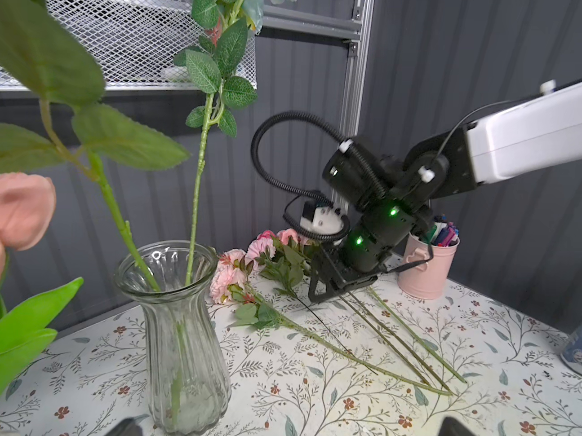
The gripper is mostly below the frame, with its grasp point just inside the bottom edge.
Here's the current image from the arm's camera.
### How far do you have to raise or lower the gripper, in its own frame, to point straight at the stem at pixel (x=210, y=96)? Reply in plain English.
In the end effector's frame, the vertical correction needed to align with the stem at pixel (x=210, y=96) is 90 millimeters up.

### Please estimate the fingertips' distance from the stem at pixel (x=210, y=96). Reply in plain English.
Straight-line range from the fingertips to the stem at pixel (x=210, y=96): 323 millimeters.

